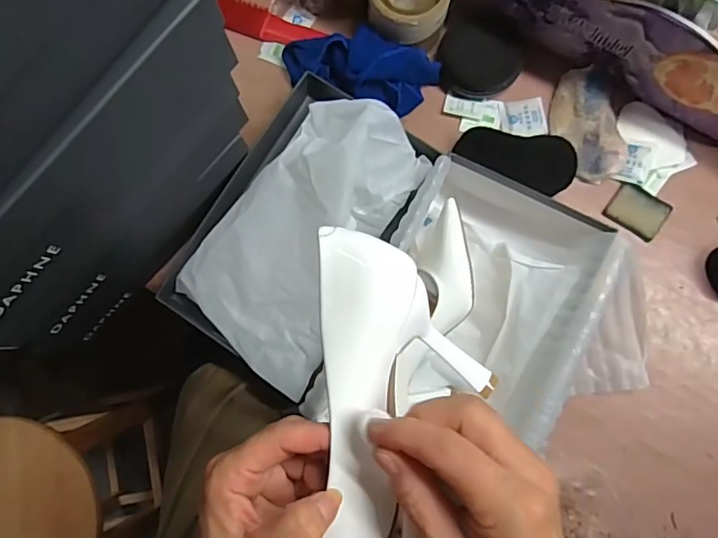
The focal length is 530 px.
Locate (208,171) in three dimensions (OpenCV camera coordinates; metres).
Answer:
(-0.153, -0.099, 0.527)

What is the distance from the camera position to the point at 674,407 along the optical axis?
57.4 cm

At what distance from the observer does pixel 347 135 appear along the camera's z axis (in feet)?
1.604

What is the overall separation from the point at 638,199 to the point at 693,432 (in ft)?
0.831

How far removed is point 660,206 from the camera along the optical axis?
1.944 feet

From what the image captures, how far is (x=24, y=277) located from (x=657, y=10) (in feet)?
1.880

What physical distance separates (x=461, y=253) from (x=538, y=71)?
0.250 meters

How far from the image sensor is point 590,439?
0.571 meters

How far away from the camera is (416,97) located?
2.007 feet

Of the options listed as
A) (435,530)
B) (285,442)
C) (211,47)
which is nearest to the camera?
(435,530)

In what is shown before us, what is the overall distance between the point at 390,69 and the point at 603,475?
48.8 centimetres

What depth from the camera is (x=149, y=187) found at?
44.9 cm

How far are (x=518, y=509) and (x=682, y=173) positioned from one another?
51.4cm

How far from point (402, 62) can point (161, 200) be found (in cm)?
29.7

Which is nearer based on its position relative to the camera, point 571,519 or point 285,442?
point 285,442

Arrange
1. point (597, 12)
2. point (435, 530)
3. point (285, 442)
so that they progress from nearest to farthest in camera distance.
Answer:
1. point (435, 530)
2. point (285, 442)
3. point (597, 12)

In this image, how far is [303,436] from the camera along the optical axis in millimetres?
275

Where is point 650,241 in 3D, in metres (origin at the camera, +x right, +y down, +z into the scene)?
(0.316, -0.030, 0.594)

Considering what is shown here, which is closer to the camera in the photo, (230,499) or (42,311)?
(230,499)

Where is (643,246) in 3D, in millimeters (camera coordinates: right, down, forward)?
(310, -25, 596)

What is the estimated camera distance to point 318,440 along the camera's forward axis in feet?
0.904

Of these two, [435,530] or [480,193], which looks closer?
[435,530]

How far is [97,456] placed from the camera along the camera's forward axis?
1.152 meters
